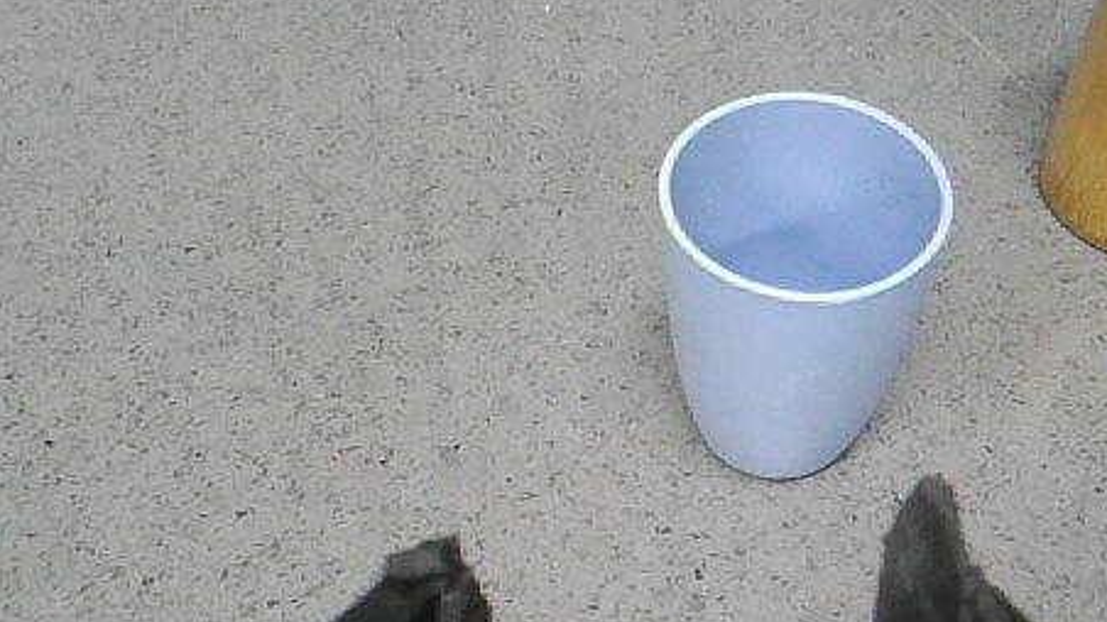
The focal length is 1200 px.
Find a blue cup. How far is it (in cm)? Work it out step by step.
Position in the image: (806, 204)
Edge pixels: (797, 94), (826, 465)
Size in pixels = √((826 − 797)² + (465 − 94)²) = 372 px
Actual size ≈ 11.4 cm
Depth = focal length × actual size ÷ size in pixels = 1200 × 11.4 ÷ 372 = 36.8 cm
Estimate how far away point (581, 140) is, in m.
0.48
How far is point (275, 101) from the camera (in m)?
0.49
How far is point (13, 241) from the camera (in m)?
0.44
